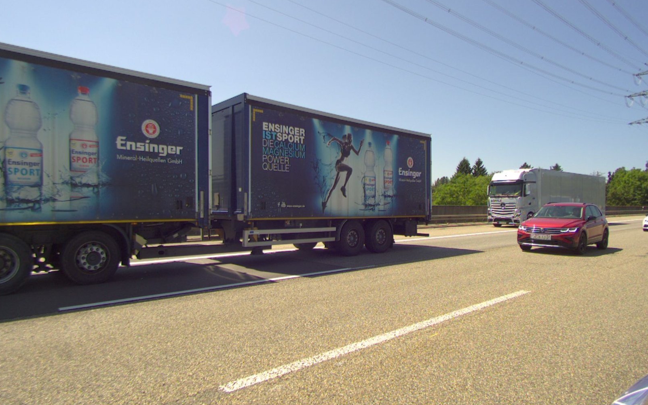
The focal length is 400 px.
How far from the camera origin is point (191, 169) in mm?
8344

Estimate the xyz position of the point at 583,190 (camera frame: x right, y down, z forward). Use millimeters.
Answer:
(20964, -956, 33499)

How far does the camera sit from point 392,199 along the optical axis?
12865 millimetres

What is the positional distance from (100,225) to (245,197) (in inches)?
121

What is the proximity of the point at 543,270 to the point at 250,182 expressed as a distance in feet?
23.2

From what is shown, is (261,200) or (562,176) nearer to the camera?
(261,200)

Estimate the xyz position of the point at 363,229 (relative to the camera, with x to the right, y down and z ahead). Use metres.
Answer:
(1.16, 0.77, 12.06)

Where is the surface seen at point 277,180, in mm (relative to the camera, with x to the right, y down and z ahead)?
(-1154, -525, 9835)

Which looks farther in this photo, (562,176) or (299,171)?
(562,176)

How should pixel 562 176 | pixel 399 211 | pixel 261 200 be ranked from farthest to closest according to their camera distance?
pixel 562 176, pixel 399 211, pixel 261 200

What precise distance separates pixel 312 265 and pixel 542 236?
8113 millimetres

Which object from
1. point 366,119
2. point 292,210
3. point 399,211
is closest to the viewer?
point 292,210

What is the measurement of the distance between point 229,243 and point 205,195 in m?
1.96

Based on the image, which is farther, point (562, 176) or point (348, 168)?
point (562, 176)

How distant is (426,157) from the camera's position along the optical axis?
14.2 meters

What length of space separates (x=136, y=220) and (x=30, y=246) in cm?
182

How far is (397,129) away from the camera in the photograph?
521 inches

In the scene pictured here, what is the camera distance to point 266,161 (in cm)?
961

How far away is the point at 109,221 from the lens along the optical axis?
7.27 meters

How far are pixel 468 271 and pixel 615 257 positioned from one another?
5945 mm

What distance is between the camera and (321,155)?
10.8 meters

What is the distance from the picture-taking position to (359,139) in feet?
38.9

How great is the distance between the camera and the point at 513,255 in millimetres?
12159
